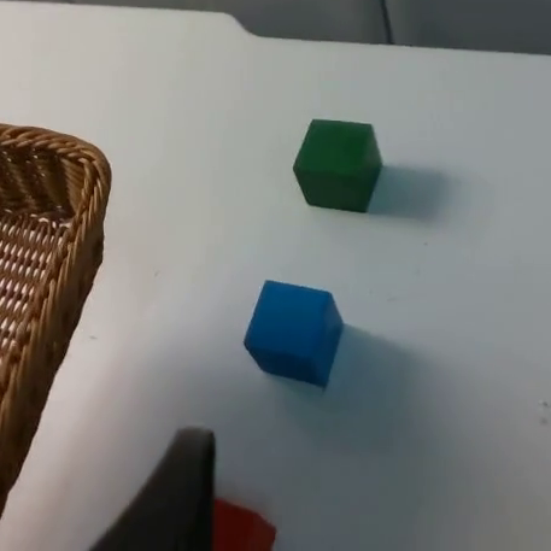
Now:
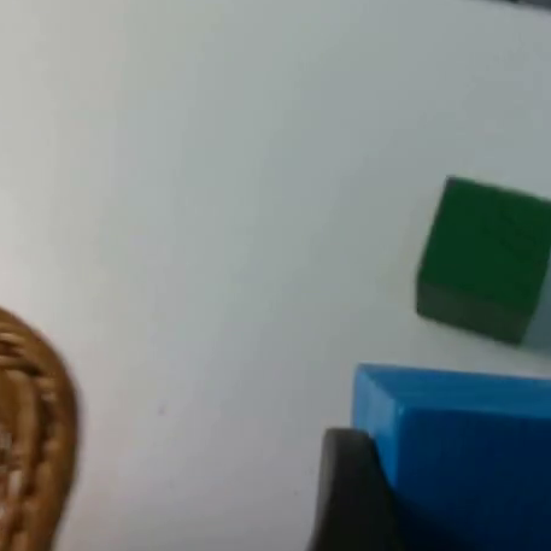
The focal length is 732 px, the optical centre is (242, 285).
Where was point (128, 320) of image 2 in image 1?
[141, 231]
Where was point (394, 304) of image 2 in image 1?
[296, 203]
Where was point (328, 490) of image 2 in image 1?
on the gripper
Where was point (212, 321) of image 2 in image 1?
[191, 226]
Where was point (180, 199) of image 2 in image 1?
[172, 162]
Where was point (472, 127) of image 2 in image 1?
[342, 103]
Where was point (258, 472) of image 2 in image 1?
[216, 301]
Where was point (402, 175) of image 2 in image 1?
[302, 133]
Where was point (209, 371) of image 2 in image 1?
[188, 253]
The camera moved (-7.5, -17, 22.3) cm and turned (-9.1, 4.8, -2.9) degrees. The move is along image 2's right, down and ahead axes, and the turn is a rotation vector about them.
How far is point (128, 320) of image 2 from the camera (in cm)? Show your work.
In image 1: (141, 231)
Lens distortion: small
With the camera's turn undone = (141, 231) rotated by (9.1, -4.8, 2.9) degrees = (80, 103)
Shift in y = 103 − 320 = -217 px
Pixels from centre = 103 − 285 = -182 px
Depth = (focal length × move down − pixels from centre × move ahead) / shift = (732 × (-17) − (-182) × 22.3) / (-217) = (-12444 − (-4058.6)) / (-217) = -8385.4 / (-217) = 38.6 cm
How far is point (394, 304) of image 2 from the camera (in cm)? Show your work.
In image 1: (296, 203)
Lens distortion: small
With the camera's turn undone = (296, 203) rotated by (9.1, -4.8, 2.9) degrees = (242, 84)
Shift in y = 84 − 304 = -220 px
Pixels from centre = 84 − 285 = -201 px
Depth = (focal length × move down − pixels from centre × move ahead) / shift = (732 × (-17) − (-201) × 22.3) / (-220) = (-12444 − (-4482.3)) / (-220) = -7961.7 / (-220) = 36.2 cm
